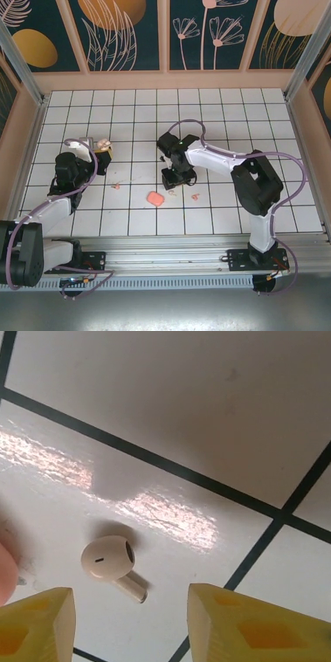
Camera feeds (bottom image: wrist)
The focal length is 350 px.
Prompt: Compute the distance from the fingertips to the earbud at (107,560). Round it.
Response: about 3 cm

